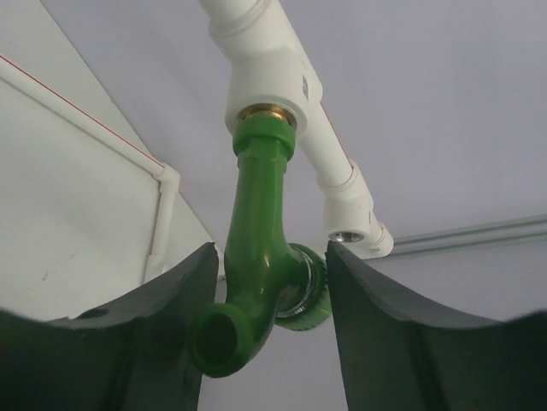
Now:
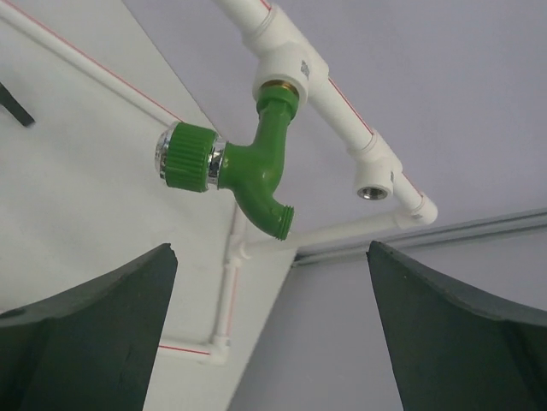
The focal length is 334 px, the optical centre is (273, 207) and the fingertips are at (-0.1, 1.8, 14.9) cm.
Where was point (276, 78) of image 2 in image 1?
[267, 101]
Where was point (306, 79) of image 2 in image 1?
[307, 104]
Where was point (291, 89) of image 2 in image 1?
[286, 118]
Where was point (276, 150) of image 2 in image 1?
[273, 218]
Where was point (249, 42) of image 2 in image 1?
[221, 37]
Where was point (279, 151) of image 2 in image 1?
[277, 223]
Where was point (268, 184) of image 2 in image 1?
[269, 280]
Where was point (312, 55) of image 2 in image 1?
[308, 69]
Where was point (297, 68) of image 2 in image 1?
[298, 89]
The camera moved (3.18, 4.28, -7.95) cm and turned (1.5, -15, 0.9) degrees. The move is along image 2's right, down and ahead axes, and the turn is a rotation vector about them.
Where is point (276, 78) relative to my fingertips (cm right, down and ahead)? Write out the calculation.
In image 1: (267, 101)
Lens distortion: small
Without the rotation = (267, 101) rotated by (-1.5, 15, -0.9) degrees = (354, 107)
Disparity in x = 354 - 276 = 78 px
Pixels from centre = 354 - 273 = 81 px
Depth = (focal length * move right - pixels from centre * move ahead) / disparity = (334 * 3.18 - 81 * (-7.95)) / 78 = (1062.12 - (-643.95)) / 78 = 1706.07 / 78 = 21.9 cm
Right of the camera = (x - centre x) * depth / focal length = (276 - 273) * 21.9 / 334 = 0.2 cm
Down from the camera = (y - centre y) * depth / focal length = (78 - 207) * 21.9 / 334 = -8.5 cm
Offset = (right, down, depth) - fingertips = (0.2, -8.5, 21.9) - (-0.1, 1.8, 14.9) = (0.3, -10.3, 7.0) cm
Between the fingers? no
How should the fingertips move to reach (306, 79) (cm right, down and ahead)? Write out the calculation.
In image 1: (307, 104)
Lens distortion: small
Without the rotation = (307, 104) rotated by (-1.5, 15, -0.9) degrees = (398, 106)
Disparity in x = 398 - 306 = 92 px
Pixels from centre = 398 - 273 = 125 px
Depth = (focal length * move right - pixels from centre * move ahead) / disparity = (334 * 3.18 - 125 * (-7.95)) / 92 = (1062.12 - (-993.75)) / 92 = 2055.87 / 92 = 22.3 cm
Right of the camera = (x - centre x) * depth / focal length = (306 - 273) * 22.3 / 334 = 2.2 cm
Down from the camera = (y - centre y) * depth / focal length = (79 - 207) * 22.3 / 334 = -8.5 cm
Offset = (right, down, depth) - fingertips = (2.2, -8.5, 22.3) - (-0.1, 1.8, 14.9) = (2.3, -10.3, 7.4) cm
Between the fingers? no
